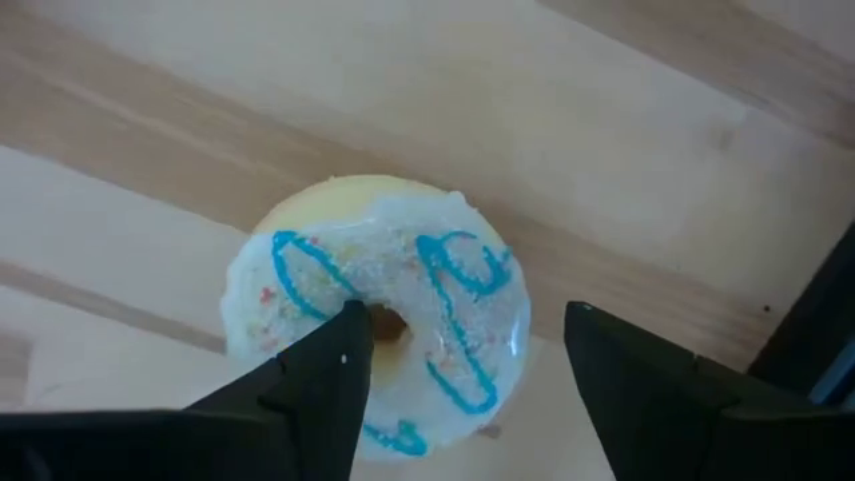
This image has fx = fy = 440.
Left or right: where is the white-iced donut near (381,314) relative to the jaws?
left
